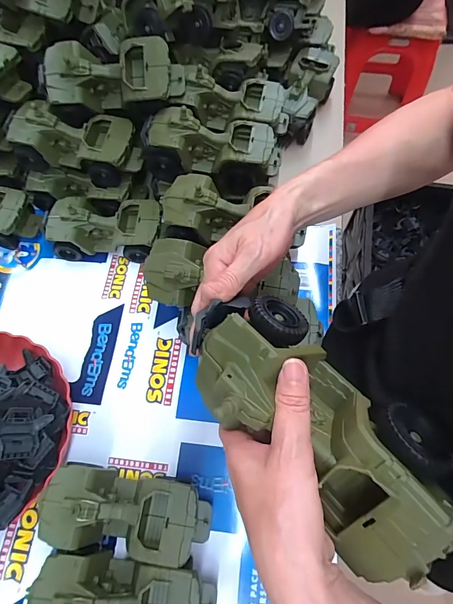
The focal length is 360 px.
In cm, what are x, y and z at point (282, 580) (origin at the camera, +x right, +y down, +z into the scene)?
(2.8, 14.1, 18.1)

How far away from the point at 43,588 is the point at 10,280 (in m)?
0.419

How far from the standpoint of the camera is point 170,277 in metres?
0.417

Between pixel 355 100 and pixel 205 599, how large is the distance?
6.162ft

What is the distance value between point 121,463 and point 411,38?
4.750 ft

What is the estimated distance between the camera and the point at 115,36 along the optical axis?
535 millimetres

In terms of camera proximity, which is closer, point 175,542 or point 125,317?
point 175,542

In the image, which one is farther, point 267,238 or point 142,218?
point 142,218

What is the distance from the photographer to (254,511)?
0.197m

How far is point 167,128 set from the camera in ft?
1.587

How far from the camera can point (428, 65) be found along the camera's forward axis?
4.031 feet

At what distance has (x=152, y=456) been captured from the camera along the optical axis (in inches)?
18.55

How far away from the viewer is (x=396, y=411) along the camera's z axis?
0.738 feet

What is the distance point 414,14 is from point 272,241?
130.2cm

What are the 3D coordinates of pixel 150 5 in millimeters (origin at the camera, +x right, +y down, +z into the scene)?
(-101, -391, 470)

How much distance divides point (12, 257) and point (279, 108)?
19.06 inches

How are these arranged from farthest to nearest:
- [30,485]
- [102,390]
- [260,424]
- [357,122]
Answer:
[357,122] → [102,390] → [30,485] → [260,424]

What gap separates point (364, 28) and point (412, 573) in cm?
142.7

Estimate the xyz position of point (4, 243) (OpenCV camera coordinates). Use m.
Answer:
(-0.356, -0.094, 0.571)

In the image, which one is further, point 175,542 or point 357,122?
point 357,122

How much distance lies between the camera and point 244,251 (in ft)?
0.891

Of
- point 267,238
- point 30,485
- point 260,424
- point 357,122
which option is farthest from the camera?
point 357,122

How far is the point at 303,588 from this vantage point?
0.176 m
